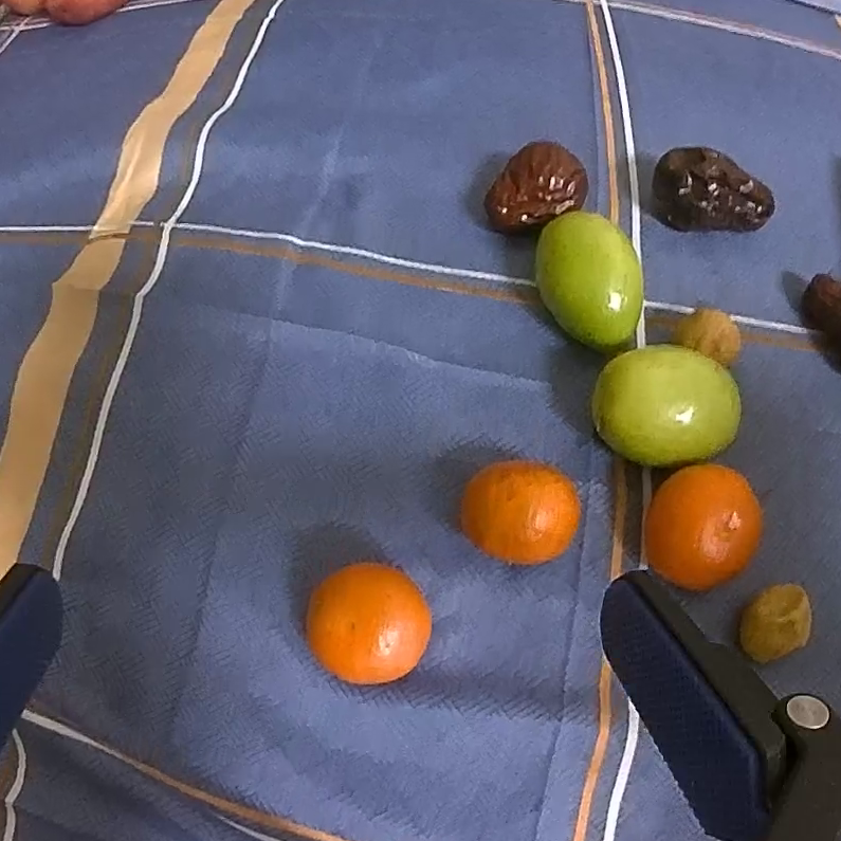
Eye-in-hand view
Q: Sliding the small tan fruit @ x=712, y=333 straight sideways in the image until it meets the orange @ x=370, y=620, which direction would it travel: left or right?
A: left
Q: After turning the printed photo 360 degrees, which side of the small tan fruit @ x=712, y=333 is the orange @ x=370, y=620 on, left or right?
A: left
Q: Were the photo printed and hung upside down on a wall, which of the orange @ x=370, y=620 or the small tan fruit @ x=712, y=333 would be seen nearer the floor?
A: the small tan fruit
